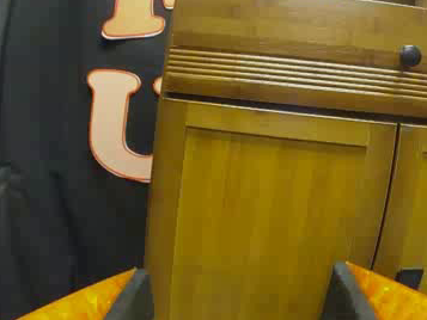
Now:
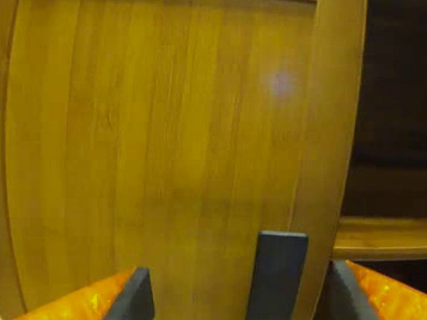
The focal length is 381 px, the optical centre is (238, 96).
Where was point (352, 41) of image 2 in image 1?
[383, 169]
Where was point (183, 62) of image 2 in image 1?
[293, 181]
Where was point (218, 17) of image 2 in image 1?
[313, 157]
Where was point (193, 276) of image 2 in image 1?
[289, 293]
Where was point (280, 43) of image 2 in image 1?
[345, 171]
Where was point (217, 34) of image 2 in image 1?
[312, 166]
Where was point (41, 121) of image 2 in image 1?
[204, 209]
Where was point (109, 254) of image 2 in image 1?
[239, 283]
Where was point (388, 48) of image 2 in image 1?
hidden
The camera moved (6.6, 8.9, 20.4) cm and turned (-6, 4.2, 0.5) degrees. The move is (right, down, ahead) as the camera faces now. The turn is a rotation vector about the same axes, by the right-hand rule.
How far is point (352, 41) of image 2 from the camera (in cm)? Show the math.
Match in image 1: (383, 169)
Lens distortion: too large to triangulate
Depth by eye ≈ 22.6 cm
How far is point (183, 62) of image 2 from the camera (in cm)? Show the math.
Match in image 1: (293, 181)
Lens distortion: too large to triangulate
Depth by eye ≈ 23.4 cm
